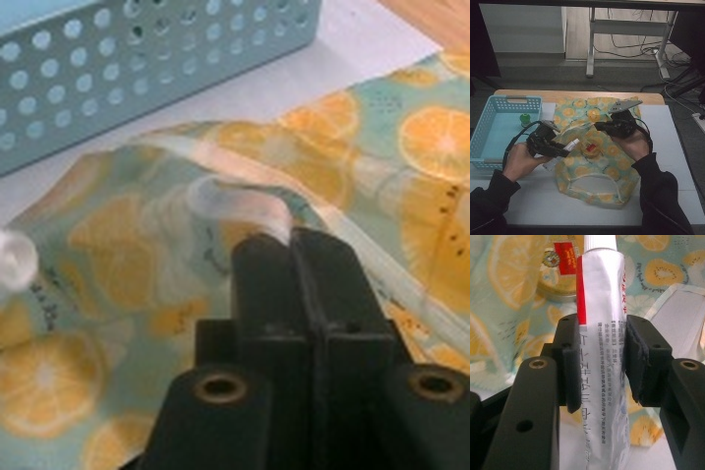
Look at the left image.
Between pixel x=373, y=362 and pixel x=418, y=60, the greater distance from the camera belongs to pixel x=418, y=60.
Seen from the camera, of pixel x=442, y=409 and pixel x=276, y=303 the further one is pixel x=276, y=303.
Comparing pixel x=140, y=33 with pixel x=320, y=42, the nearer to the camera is pixel x=140, y=33.
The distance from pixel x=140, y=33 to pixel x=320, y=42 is 129 mm.
